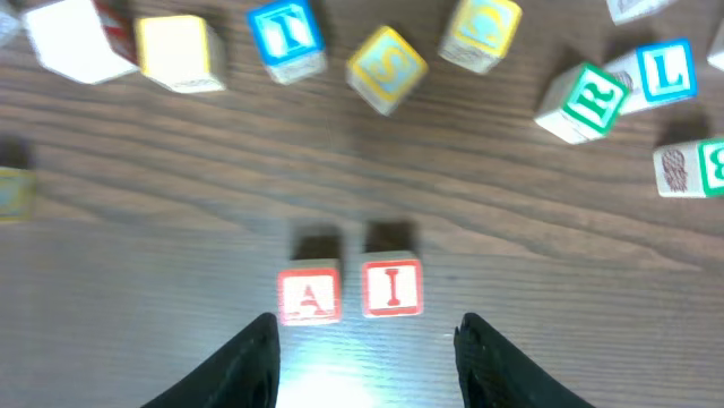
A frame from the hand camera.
Could you estimate how far pixel <417, 281> is from the camera?
195 mm
How far back from the lens is pixel <191, 299>?
220 mm
i need the depth for pixel <572, 265>
229 mm
Quick one: depth of pixel <430, 298>?
226 mm
How far does pixel <183, 295> lie from the point of view of this shot?
219 mm
Does the gap between the lens and pixel <594, 144> exceed 180 mm?
Yes
How far away from the viewer does pixel <630, 175> sit?
229 mm
